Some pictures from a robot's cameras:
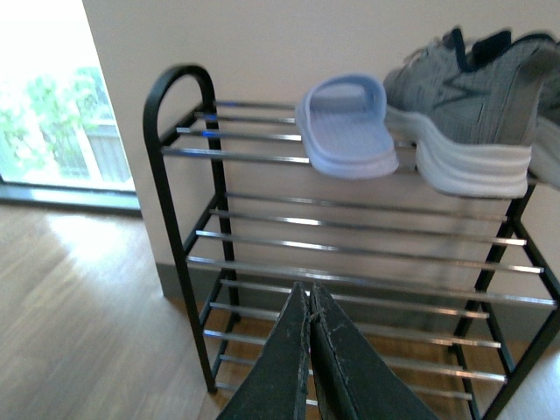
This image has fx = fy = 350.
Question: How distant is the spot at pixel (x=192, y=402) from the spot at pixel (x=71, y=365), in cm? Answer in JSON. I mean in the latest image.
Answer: {"result_cm": 29.3}

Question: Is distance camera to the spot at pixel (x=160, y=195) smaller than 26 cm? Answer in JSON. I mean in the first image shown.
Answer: {"result": false}

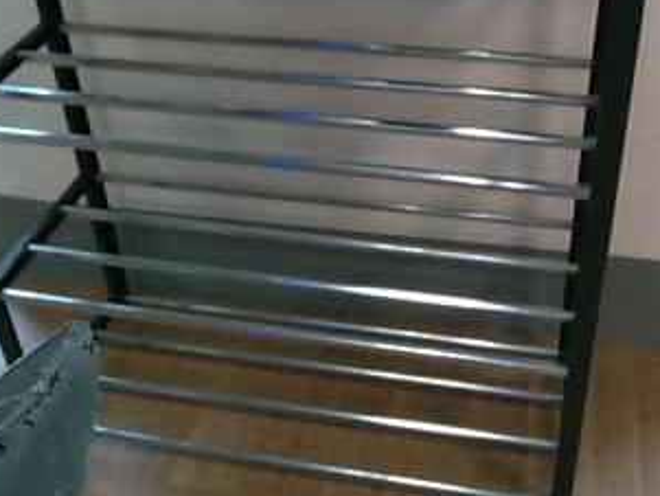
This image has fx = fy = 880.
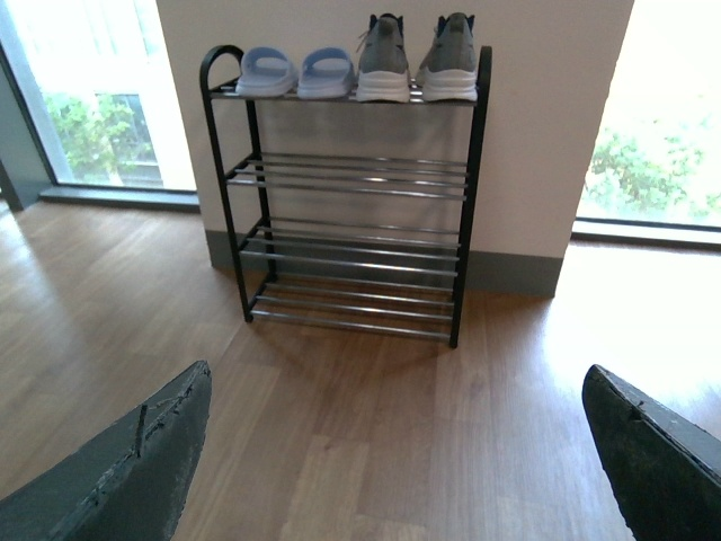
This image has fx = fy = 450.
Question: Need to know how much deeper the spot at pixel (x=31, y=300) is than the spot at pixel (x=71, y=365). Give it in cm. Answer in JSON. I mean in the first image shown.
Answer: {"result_cm": 17.0}

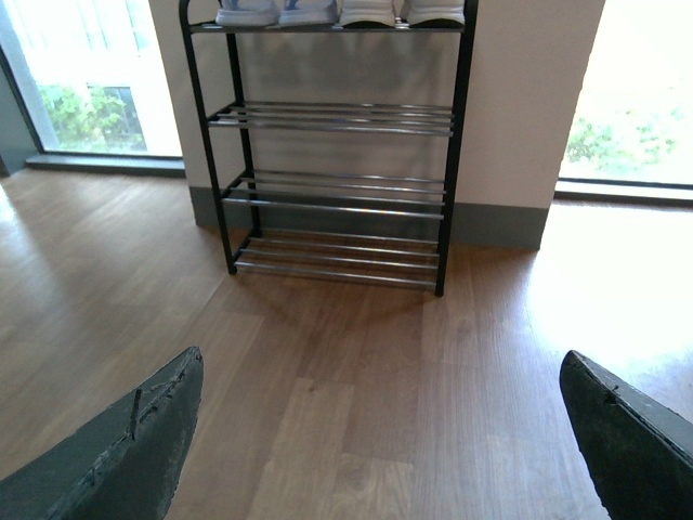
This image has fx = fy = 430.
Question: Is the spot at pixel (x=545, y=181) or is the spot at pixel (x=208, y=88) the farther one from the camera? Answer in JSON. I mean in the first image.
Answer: {"result": "spot at pixel (x=208, y=88)"}

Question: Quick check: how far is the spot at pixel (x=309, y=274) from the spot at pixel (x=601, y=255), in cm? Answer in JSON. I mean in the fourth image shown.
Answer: {"result_cm": 75.3}

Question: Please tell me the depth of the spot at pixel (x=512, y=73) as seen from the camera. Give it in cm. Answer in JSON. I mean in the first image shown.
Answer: {"result_cm": 23.0}

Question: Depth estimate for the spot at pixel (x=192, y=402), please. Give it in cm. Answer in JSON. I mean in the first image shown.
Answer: {"result_cm": 66.4}

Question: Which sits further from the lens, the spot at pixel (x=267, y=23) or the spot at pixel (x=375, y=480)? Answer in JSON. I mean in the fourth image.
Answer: {"result": "spot at pixel (x=267, y=23)"}

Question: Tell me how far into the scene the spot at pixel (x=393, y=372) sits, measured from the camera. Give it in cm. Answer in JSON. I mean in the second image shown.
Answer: {"result_cm": 91.4}

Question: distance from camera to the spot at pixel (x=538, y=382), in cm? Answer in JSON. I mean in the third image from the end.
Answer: {"result_cm": 89.2}

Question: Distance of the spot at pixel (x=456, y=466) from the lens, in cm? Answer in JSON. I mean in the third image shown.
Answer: {"result_cm": 75.0}

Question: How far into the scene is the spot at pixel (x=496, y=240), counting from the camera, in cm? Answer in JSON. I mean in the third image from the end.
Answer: {"result_cm": 92.3}

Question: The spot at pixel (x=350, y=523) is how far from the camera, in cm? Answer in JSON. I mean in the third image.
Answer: {"result_cm": 67.6}

